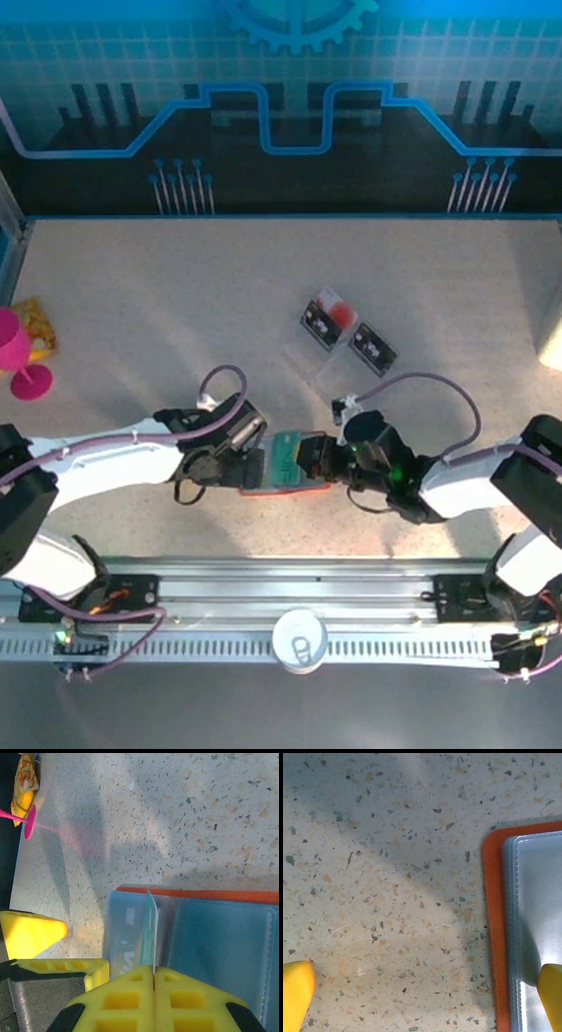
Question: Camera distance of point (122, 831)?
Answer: about 7.6 inches

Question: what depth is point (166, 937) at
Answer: about 5.0 inches

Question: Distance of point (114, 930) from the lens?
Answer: about 6.4 inches

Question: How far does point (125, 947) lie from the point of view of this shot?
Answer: about 5.9 inches

